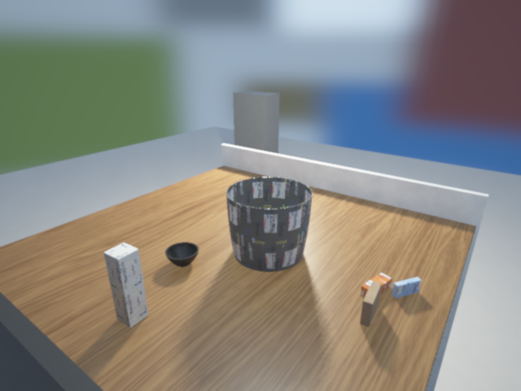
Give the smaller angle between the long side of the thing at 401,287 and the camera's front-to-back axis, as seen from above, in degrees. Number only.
70
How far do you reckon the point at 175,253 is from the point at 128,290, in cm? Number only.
26
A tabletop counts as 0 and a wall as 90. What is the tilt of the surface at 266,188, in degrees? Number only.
88
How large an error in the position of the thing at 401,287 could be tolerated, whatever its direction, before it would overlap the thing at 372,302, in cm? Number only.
5
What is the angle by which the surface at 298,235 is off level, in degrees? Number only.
85
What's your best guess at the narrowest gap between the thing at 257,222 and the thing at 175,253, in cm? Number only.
9
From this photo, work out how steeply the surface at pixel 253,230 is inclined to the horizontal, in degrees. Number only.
87
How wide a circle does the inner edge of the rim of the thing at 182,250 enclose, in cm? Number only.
8
